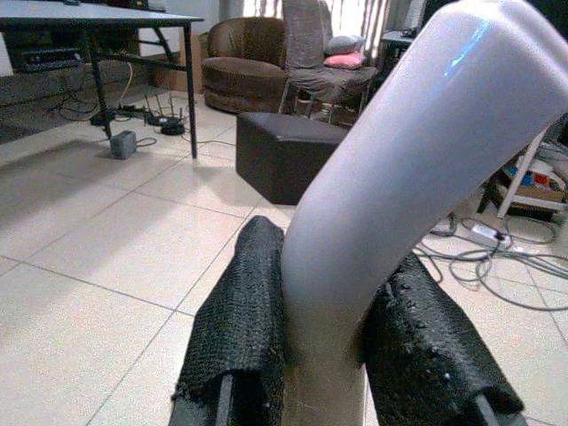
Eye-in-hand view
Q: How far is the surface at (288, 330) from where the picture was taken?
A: It's roughly 74 mm from the lens.
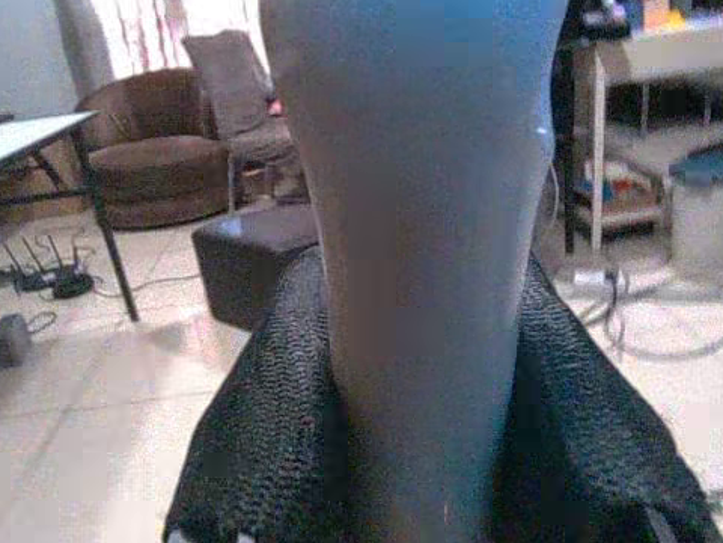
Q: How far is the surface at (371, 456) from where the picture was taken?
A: It's roughly 64 mm from the lens.
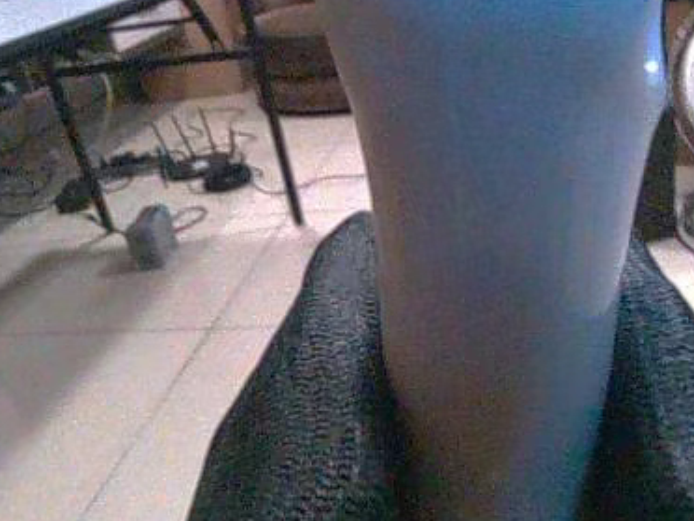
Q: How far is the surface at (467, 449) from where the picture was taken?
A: It's roughly 62 mm from the lens.
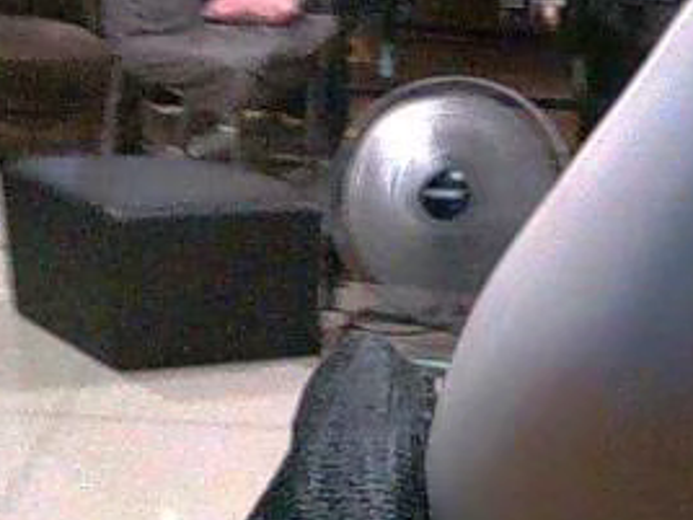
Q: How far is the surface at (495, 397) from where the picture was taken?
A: It's roughly 68 mm from the lens.
